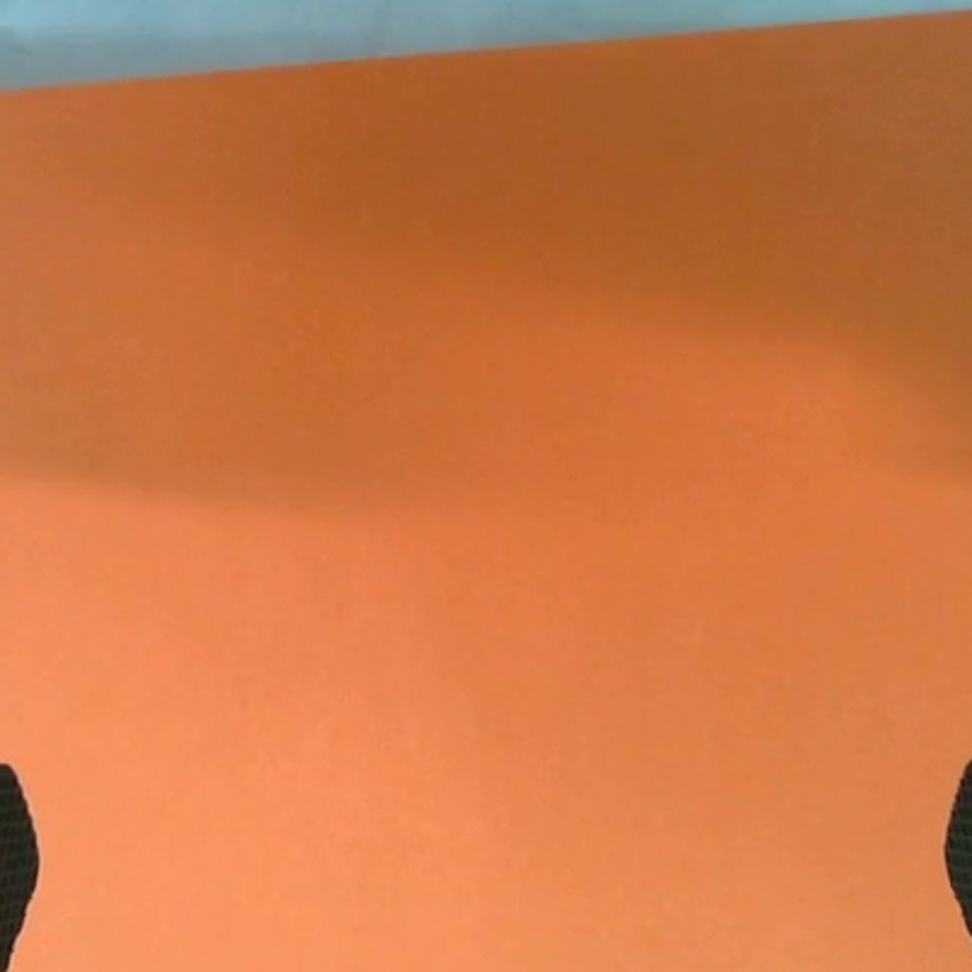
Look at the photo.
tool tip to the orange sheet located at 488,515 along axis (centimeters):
4.4
